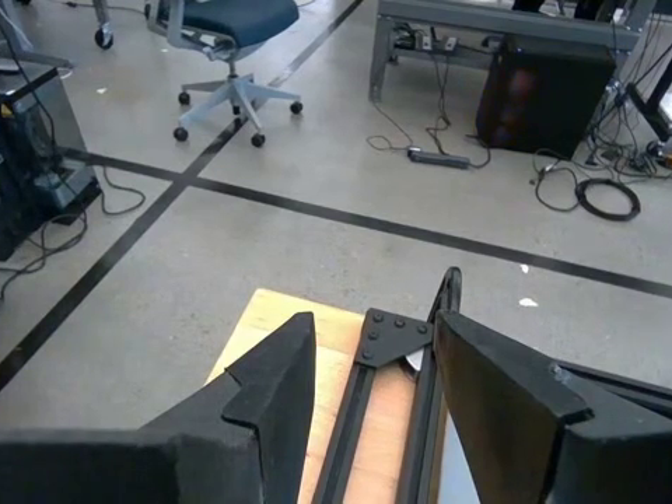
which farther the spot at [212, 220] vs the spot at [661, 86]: the spot at [661, 86]
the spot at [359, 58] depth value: 2.98 m
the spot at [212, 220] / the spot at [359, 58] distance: 1.78 m
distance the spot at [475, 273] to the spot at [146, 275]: 1.16 m
